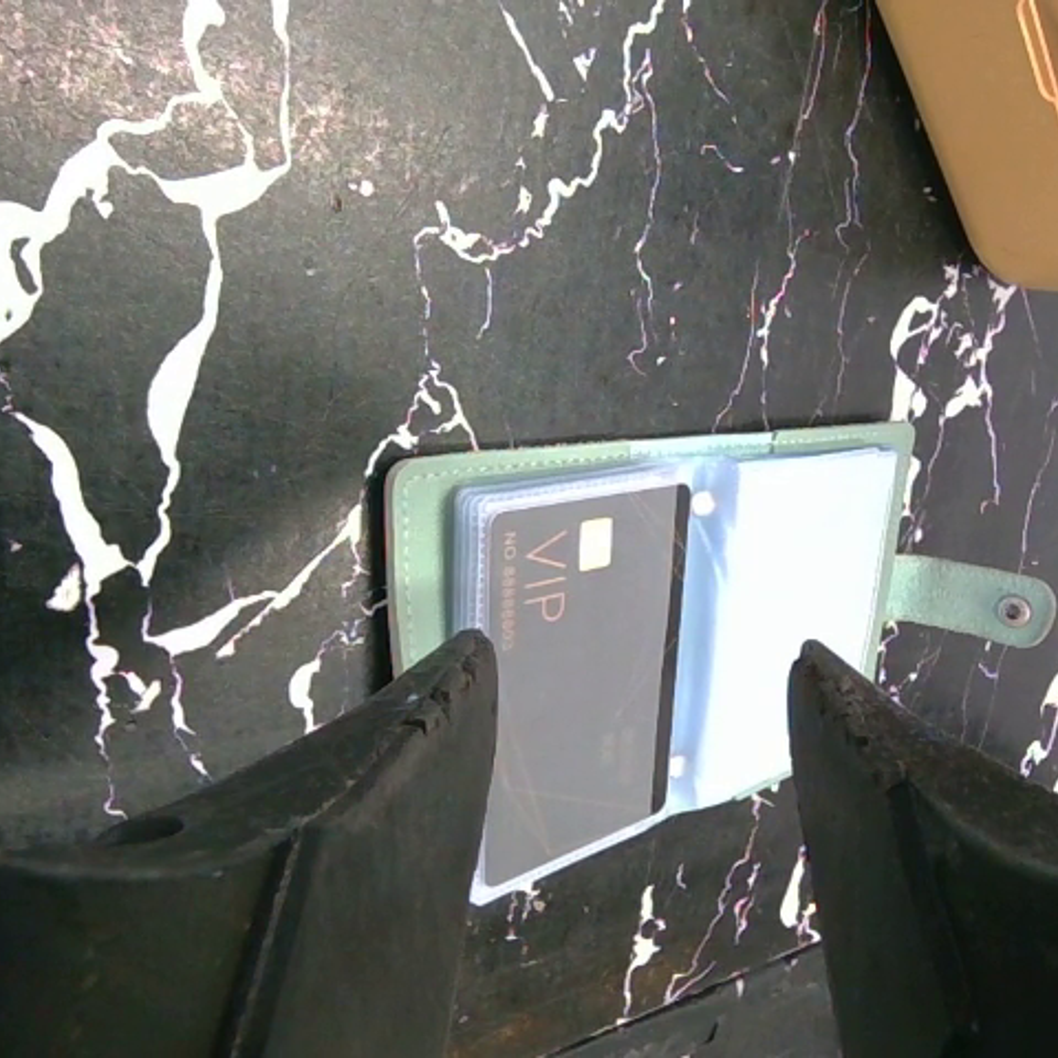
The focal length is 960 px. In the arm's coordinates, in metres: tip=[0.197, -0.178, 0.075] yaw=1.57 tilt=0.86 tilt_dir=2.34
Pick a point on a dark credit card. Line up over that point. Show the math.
Dark credit card: at (583, 552)
Spot straight below the gripper: (481, 569)
Gap right in the picture ≈ 0.024 m
Gap up in the picture ≈ -0.001 m
Picture right, in the arm's axes = (cos(yaw), sin(yaw)) = (cos(1.57), sin(1.57)) = (0.001, 1.000)
Picture up, in the arm's axes = (-sin(yaw), cos(yaw)) = (-1.000, 0.001)
Move = gap right * picture right + gap up * picture up = 0.024 * (0.001, 1.000) + (-0.001) * (-1.000, 0.001) = (0.001, 0.024) m
Goal = tip + move = (0.197, -0.178) + (0.001, 0.024) = (0.198, -0.154) m
Length of the move = sqrt(0.001^2 + 0.024^2) = 0.024 m
Lined up before moving (within 0.02 m)? 0.024 >= 0.02, so no
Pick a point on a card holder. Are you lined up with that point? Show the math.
Card holder: at (796, 571)
Spot straight below the gripper: (481, 569)
Gap right in the picture ≈ 0.095 m
Gap up in the picture ≈ -0.023 m
Picture right, in the arm's axes = (cos(yaw), sin(yaw)) = (cos(1.57), sin(1.57)) = (0.001, 1.000)
Picture up, in the arm's axes = (-sin(yaw), cos(yaw)) = (-1.000, 0.001)
Move = gap right * picture right + gap up * picture up = 0.095 * (0.001, 1.000) + (-0.023) * (-1.000, 0.001) = (0.023, 0.095) m
Goal = tip + move = (0.197, -0.178) + (0.023, 0.095) = (0.220, -0.083) m
Length of the move = sqrt(0.023^2 + 0.095^2) = 0.098 m
Lined up (within 0.02 m)? 0.098 >= 0.02, so no
